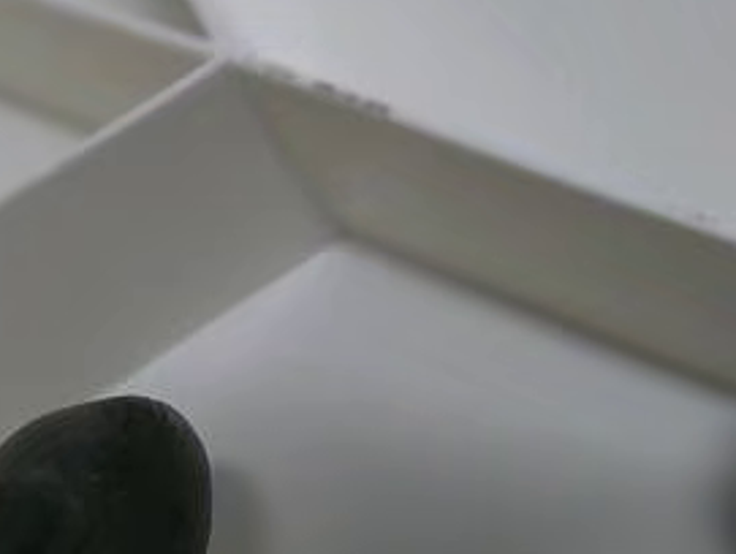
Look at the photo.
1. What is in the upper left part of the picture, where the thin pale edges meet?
It is a junction of thin white walls, like dividers between compartments.
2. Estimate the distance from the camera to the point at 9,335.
Around 10.8 cm
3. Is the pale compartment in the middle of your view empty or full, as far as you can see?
It looks empty
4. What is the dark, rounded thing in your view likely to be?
One of your gripper's fingertips
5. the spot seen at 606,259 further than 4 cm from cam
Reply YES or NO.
YES
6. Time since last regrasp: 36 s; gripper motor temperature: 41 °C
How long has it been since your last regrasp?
36 s
